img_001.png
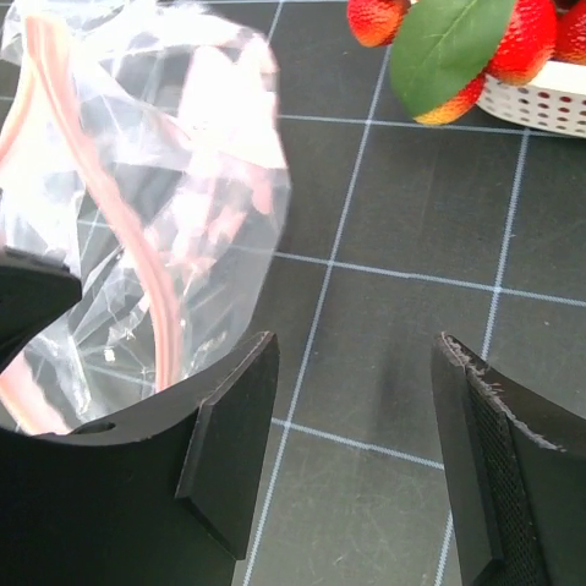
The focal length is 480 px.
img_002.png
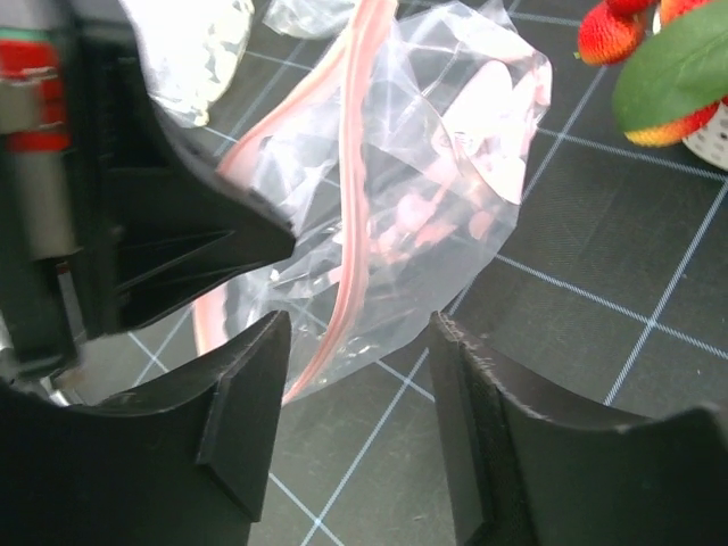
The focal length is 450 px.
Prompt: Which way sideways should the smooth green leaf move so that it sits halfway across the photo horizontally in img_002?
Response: Left.

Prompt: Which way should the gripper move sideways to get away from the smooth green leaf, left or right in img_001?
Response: Left.

